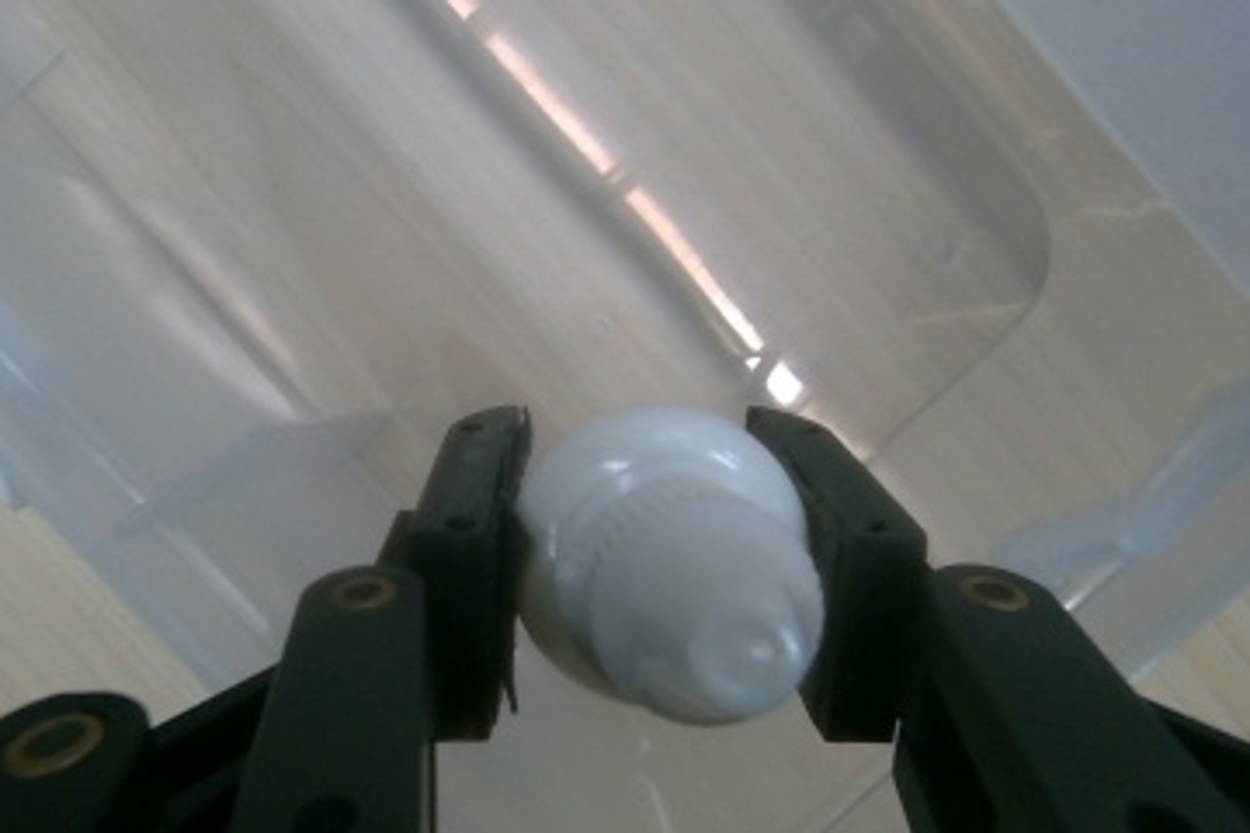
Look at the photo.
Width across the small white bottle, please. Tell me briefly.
The small white bottle: about 0.029 metres.

